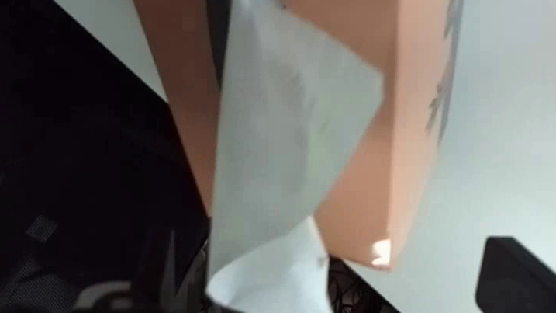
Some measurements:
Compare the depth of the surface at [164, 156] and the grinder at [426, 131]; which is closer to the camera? I can't answer that: there isn't a grinder in the photo.
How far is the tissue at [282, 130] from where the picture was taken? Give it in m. 0.173 m
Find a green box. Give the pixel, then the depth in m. This photo doesn't show any green box.
